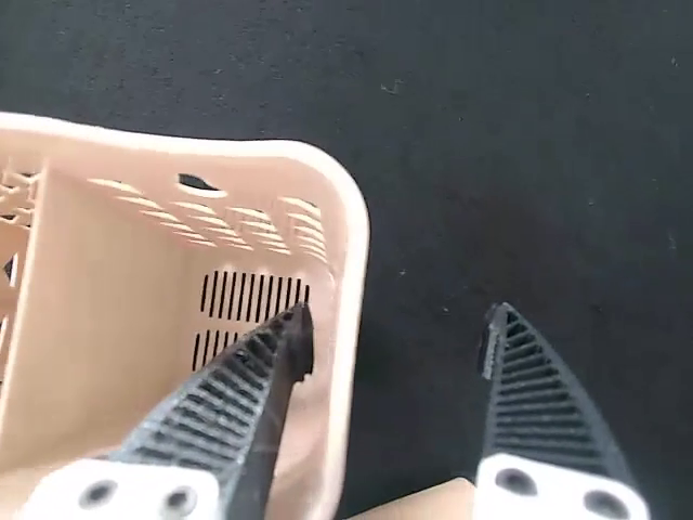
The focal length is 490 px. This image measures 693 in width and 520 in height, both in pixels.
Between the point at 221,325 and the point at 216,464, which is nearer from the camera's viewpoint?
the point at 216,464

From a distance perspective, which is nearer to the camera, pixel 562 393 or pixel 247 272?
pixel 562 393

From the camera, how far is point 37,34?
0.279 m

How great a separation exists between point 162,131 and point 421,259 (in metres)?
0.151

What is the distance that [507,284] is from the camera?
241 mm

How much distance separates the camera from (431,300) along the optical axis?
0.792ft

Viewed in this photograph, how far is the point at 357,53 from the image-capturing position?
268 millimetres

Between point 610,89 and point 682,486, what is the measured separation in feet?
0.645

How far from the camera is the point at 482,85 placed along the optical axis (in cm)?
26.2

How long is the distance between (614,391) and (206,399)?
207mm

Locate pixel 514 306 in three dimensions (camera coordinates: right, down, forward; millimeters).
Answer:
(84, 25, 239)

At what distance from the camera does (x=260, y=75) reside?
267mm

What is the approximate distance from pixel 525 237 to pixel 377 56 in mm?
124

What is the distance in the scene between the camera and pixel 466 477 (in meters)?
0.224

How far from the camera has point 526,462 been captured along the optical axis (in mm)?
77

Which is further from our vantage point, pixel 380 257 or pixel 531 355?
pixel 380 257

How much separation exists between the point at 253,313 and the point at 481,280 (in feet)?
0.365

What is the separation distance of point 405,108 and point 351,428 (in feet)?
0.538

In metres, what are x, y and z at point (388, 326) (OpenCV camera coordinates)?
(0.023, 0.036, 0.240)

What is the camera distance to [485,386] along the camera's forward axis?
23.2 centimetres

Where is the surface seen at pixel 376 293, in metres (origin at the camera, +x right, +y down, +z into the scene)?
(0.018, 0.020, 0.243)
